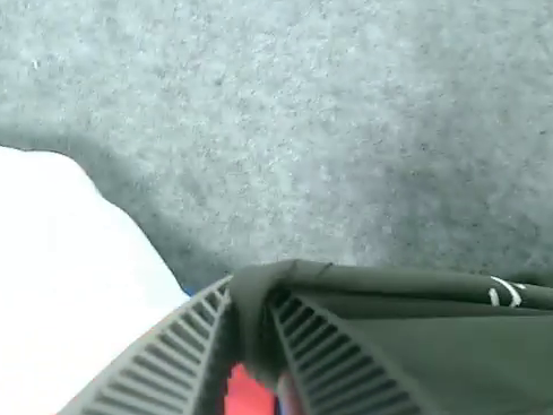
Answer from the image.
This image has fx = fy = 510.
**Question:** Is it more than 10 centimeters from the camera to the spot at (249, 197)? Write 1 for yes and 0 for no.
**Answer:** 1

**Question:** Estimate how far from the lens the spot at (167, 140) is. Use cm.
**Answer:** 29.4

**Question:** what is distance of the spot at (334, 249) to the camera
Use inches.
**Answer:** 10.9

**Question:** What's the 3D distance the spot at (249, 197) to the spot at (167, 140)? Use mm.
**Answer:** 58

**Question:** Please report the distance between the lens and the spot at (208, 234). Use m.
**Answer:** 0.284

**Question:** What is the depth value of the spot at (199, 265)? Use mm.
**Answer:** 281

